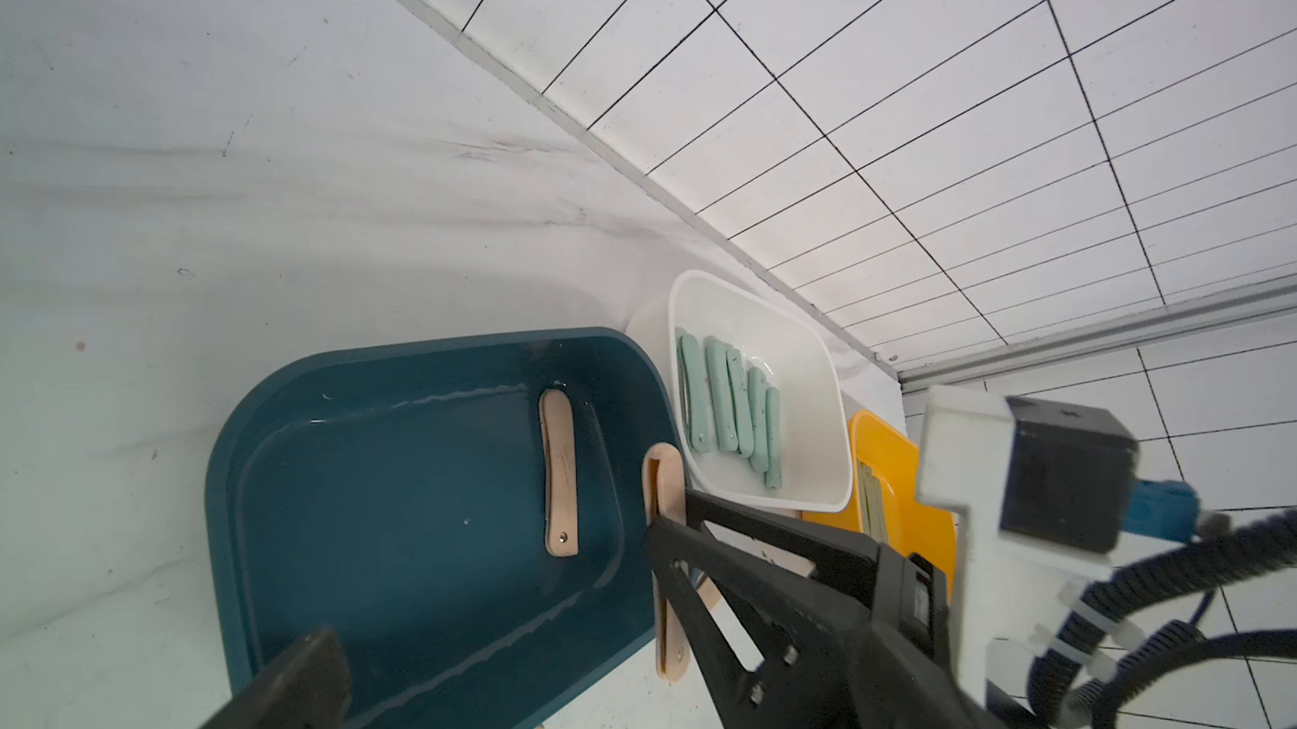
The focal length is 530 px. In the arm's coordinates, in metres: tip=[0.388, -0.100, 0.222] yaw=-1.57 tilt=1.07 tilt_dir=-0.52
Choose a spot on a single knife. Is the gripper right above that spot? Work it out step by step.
Single knife: at (557, 480)
Where the gripper would land: (286, 613)
Error right in the picture ≈ 0.137 m
Error up in the picture ≈ 0.067 m
Picture right, in the arm's axes = (cos(yaw), sin(yaw)) = (cos(-1.57), sin(-1.57)) = (0.001, -1.000)
Picture up, in the arm's axes = (-sin(yaw), cos(yaw)) = (1.000, 0.001)
Move = error right × picture right + error up × picture up = 0.137 × (0.001, -1.000) + 0.067 × (1.000, 0.001) = (0.067, -0.137) m
Target = tip + move = (0.388, -0.100) + (0.067, -0.137) = (0.455, -0.237) m
Length of the move = √(0.067² + (-0.137)²) = 0.153 m
Lined up (within 0.02 m)? 0.153 ≥ 0.02, so no
